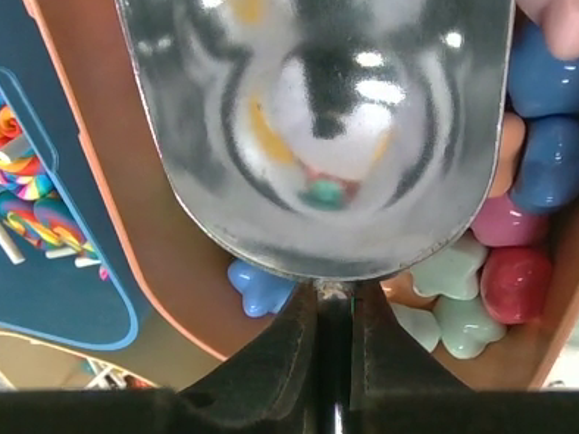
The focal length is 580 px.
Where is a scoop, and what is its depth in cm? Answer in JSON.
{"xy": [319, 47], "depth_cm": 8.5}
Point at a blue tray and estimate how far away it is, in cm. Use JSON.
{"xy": [50, 299], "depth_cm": 20.1}
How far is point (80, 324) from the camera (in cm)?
19.2
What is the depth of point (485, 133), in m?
0.091
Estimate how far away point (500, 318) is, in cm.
14.5
